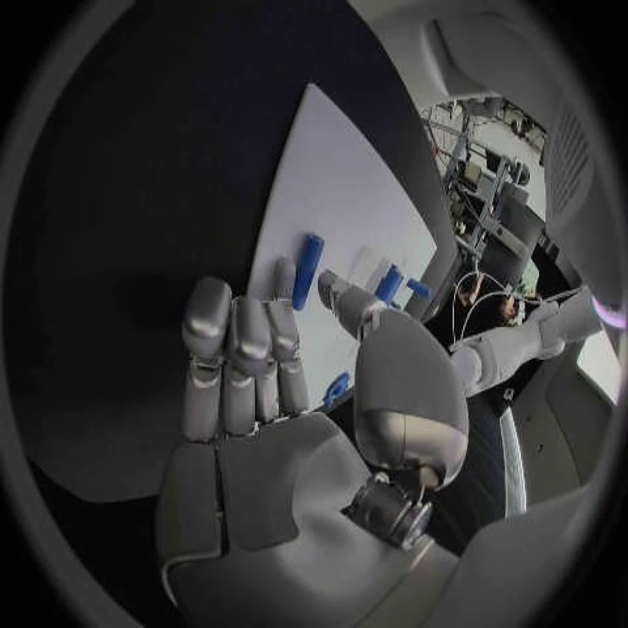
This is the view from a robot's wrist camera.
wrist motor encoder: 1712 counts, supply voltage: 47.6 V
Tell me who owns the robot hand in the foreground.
Can't tell from the photo.
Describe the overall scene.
A grey robotic hand with jointed fingers is in the foreground, seen through a round, wide-angle view. Beyond it, a few blue objects rest on a pale surface against a dark area. Another robot arm and a cluttered area with equipment and cables are visible on the right.
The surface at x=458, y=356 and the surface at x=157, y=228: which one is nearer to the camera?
The surface at x=157, y=228.
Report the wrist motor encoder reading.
1712 counts
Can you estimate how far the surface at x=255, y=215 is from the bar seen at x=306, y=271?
5.2 cm.
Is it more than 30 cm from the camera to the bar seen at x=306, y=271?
No.
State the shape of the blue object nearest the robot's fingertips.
Long and narrow, like a bar.
